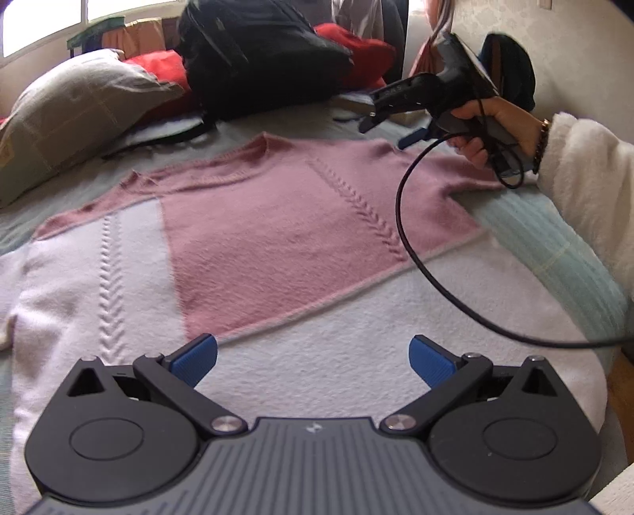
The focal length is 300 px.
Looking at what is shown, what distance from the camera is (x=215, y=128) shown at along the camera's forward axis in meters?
0.476

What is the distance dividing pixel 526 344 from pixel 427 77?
288mm

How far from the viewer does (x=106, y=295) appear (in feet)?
0.596

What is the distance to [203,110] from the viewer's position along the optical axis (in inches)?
20.14

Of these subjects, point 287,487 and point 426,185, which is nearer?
point 287,487

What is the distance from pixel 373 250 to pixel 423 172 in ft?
0.582

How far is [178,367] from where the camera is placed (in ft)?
0.324

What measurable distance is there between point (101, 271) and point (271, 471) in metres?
0.231

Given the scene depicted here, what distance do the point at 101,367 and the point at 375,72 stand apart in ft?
3.314

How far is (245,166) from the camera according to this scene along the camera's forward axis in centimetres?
34.8

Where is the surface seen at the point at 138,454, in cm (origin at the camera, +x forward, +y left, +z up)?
(4.3, 3.6, -3.8)

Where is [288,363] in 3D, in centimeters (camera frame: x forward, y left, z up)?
(16.1, 1.4, -5.4)

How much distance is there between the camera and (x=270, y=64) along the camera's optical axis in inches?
17.03

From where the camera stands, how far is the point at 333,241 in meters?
0.239

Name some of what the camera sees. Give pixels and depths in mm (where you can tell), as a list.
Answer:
- bed [555,246]: 288 mm
- black cable [400,229]
- fluffy white sleeve [586,190]

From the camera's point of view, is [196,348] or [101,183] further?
[101,183]

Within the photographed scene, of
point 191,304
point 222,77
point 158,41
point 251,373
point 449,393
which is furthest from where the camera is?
point 158,41

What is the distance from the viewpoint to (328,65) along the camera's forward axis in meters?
0.506
